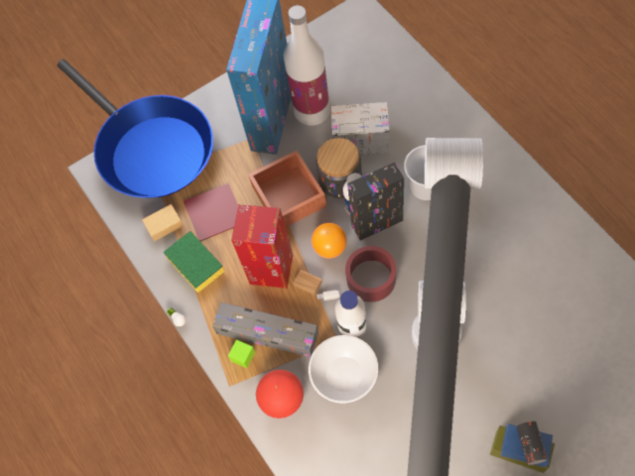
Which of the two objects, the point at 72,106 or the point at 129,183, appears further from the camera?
the point at 72,106

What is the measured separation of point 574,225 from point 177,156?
80.5 centimetres

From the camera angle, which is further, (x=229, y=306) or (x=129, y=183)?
(x=129, y=183)

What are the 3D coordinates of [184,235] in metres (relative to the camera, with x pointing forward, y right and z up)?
(1.559, -0.255, 0.005)

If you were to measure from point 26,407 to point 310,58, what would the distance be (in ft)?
4.10

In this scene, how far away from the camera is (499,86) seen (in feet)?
8.03

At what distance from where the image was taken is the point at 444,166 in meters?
1.04

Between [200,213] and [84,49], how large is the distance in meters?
1.29

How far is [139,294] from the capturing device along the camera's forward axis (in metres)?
2.25

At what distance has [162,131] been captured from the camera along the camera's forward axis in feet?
5.56

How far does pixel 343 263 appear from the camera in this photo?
5.044 ft

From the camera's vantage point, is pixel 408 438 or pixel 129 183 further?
pixel 129 183

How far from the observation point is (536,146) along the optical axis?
2.35m

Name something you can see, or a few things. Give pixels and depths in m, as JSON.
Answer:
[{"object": "box", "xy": [363, 126], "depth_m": 1.573}, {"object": "pan", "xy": [148, 142], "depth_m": 1.684}, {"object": "tray", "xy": [288, 187], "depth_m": 1.612}, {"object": "bottle", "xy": [306, 71], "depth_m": 1.516}]

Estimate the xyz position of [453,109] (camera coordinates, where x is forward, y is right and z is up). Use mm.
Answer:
(1667, 283, 267)

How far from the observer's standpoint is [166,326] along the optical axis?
2.20 metres

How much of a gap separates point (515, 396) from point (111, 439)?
1129mm

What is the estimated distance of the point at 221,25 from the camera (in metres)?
2.64
